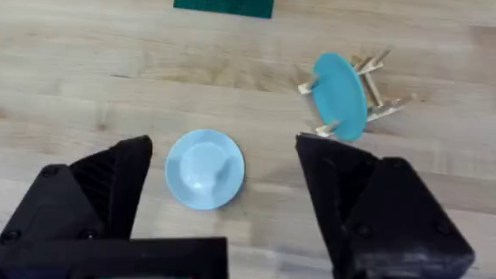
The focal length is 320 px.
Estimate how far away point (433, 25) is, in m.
0.48
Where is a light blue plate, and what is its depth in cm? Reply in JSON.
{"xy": [205, 163], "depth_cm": 45.9}
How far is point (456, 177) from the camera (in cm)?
43.4
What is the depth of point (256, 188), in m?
0.45
